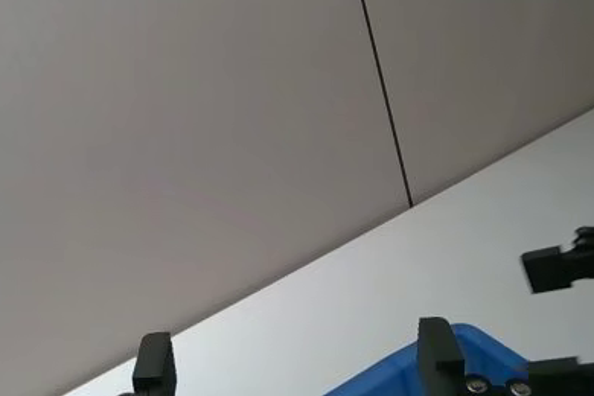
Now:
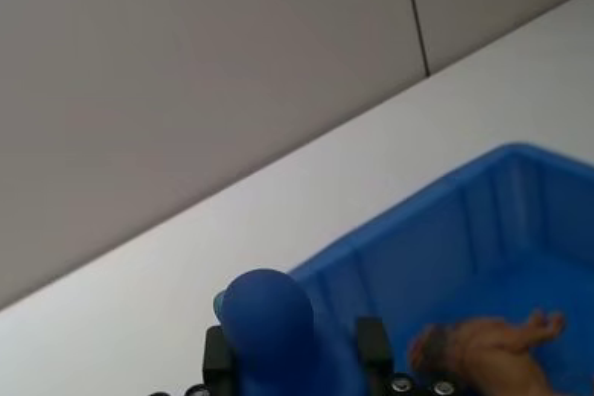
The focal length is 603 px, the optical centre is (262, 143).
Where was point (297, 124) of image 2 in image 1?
[277, 255]
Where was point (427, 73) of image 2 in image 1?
[409, 204]
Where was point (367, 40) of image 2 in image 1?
[349, 173]
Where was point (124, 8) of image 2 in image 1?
[104, 152]
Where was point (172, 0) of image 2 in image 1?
[152, 143]
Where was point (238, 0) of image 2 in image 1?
[217, 141]
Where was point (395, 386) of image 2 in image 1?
on the gripper
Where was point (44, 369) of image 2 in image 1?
out of view
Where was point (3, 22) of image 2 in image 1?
out of view
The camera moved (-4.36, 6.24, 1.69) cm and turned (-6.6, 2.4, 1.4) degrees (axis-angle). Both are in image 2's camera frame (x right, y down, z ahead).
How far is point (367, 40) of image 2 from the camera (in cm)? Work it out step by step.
In image 1: (349, 173)
Lens distortion: small
Corrected for the turn = (349, 173) rotated by (6.6, -2.4, -1.4) degrees = (323, 102)
Disparity in y = 102 - 40 = 62 px
Pixels from centre = 102 - 143 = -41 px
Depth = (focal length · move down - pixels from centre · move ahead) / disparity = (603 · 6.24 - (-41) · 1.69) / 62 = (3762.72 - (-69.29)) / 62 = 3832.01 / 62 = 61.8 cm
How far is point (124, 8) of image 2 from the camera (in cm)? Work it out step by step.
In image 1: (104, 152)
Lens distortion: small
Corrected for the turn = (104, 152) rotated by (6.6, -2.4, -1.4) degrees = (75, 86)
Disparity in y = 86 - 8 = 78 px
Pixels from centre = 86 - 143 = -57 px
Depth = (focal length · move down - pixels from centre · move ahead) / disparity = (603 · 6.24 - (-57) · 1.69) / 78 = (3762.72 - (-96.33)) / 78 = 3859.05 / 78 = 49.5 cm
